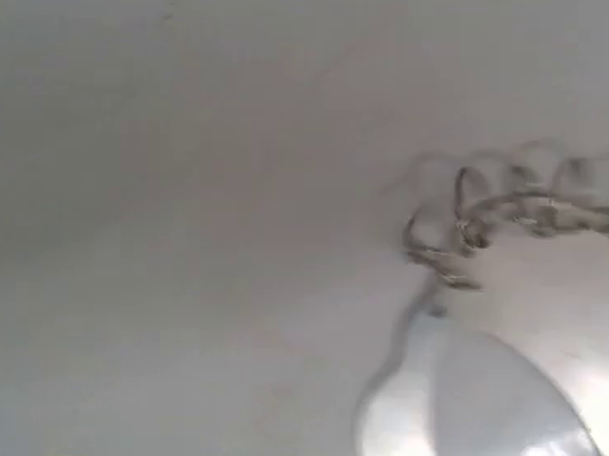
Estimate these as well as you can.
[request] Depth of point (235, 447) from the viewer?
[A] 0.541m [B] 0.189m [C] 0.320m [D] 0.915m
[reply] B
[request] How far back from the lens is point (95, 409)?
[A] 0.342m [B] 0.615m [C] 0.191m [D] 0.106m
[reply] C
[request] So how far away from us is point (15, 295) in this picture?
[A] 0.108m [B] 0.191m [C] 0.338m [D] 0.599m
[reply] B
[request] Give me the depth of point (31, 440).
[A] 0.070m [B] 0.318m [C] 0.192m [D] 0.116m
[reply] C
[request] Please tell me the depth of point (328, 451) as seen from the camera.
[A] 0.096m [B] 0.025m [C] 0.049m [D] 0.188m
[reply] D
